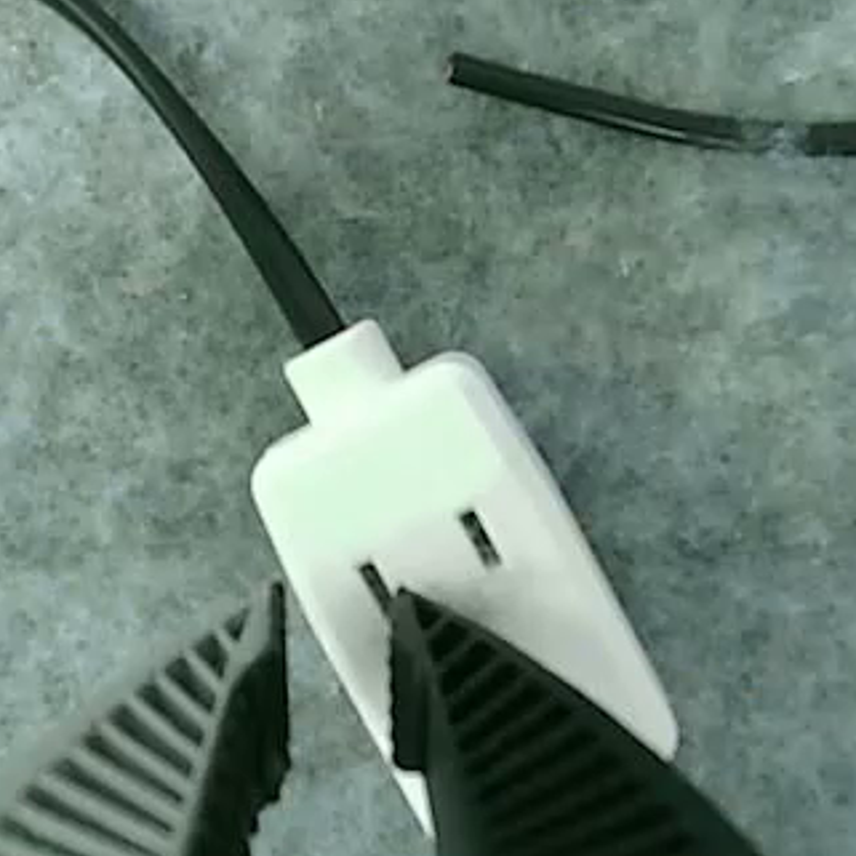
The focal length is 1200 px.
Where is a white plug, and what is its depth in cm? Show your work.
Location: (412, 486)
Edge pixels: (322, 641), (569, 510)
Apparent span = sqrt((569 - 322)**2 + (641 - 510)**2) = 280 px
Physical span ~ 2.9 cm
Depth = focal length * physical span / apparent span = 1200 * 2.9 / 280 = 12.4 cm
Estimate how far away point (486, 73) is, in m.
0.132
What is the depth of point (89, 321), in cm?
13.5
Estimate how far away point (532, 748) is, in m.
0.102
